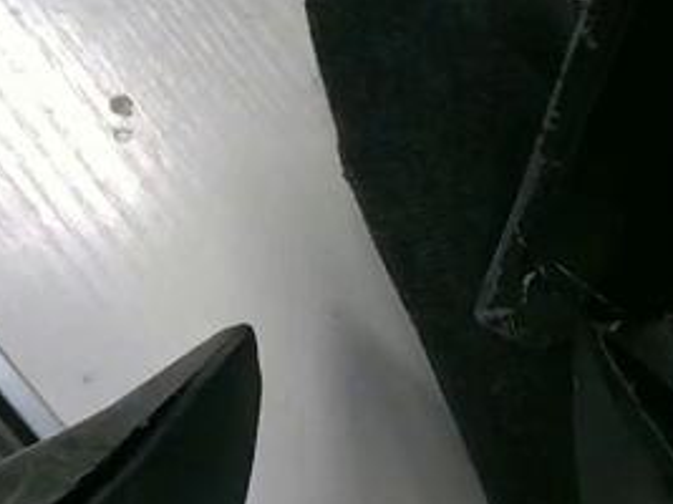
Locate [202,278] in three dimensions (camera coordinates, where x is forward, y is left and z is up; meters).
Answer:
(0.189, 0.024, -0.005)

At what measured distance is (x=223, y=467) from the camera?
12.7 cm

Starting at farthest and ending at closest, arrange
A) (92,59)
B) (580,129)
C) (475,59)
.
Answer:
(92,59), (475,59), (580,129)

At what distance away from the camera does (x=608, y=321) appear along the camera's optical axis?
0.471ft

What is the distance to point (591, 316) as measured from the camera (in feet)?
0.474

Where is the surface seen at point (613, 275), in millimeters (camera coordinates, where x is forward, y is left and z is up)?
(138, -40, -3)

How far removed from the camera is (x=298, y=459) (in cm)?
19.3

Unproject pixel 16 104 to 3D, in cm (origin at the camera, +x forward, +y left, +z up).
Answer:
(18.5, 5.7, 2.7)

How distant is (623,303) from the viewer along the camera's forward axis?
14.0 cm

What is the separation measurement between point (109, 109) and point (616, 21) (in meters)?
0.104

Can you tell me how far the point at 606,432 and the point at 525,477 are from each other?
0.056 m

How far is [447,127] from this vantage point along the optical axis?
0.496ft

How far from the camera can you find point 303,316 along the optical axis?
19.0 centimetres

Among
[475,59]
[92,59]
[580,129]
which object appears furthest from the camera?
[92,59]

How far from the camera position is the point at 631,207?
0.129 metres

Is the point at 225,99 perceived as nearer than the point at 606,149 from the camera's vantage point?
No

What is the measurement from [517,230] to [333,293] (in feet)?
0.187

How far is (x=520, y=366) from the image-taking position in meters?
0.161

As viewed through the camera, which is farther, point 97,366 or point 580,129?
point 97,366

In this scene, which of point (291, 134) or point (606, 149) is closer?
point (606, 149)

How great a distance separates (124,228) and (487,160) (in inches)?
2.88

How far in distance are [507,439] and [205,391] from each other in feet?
0.212

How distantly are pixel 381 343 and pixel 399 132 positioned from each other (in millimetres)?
51
